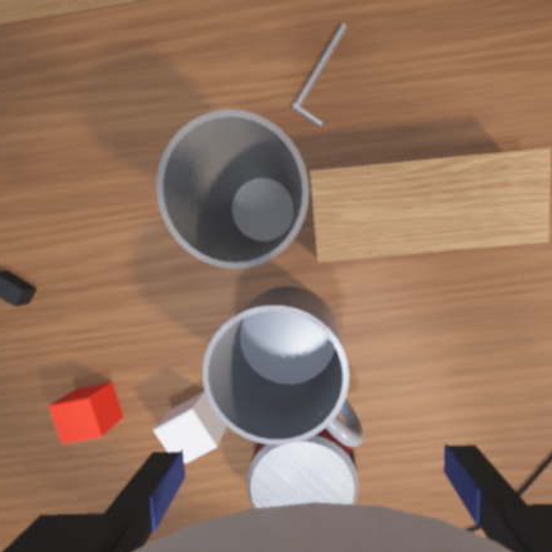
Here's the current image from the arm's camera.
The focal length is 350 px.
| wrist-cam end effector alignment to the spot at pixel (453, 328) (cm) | right: 11.1 and up: 0.7 |
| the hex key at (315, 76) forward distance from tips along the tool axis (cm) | 16.1 |
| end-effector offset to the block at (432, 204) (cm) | right: 7.4, up: 9.4 and forward: 12.3 |
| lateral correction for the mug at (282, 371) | left |
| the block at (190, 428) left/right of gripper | left |
